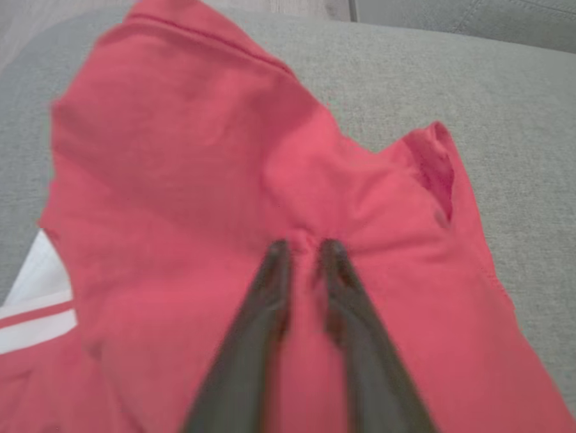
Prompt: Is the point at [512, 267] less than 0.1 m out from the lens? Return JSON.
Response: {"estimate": false}

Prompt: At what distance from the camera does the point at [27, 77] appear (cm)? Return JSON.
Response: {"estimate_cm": 20.2}

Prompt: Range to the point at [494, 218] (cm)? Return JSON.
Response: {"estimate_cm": 16.3}

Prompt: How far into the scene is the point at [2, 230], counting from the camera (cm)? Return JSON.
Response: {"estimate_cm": 15.6}

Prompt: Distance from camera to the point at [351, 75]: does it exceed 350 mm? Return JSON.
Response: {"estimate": false}

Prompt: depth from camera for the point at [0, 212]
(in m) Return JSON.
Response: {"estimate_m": 0.160}

